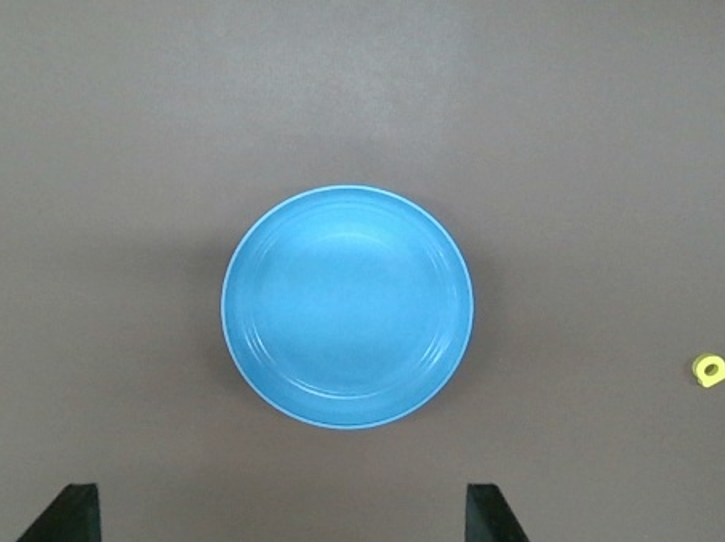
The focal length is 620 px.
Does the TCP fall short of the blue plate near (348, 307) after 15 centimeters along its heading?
yes
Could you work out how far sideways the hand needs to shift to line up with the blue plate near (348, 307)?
30 millimeters right
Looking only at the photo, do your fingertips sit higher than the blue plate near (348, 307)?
no
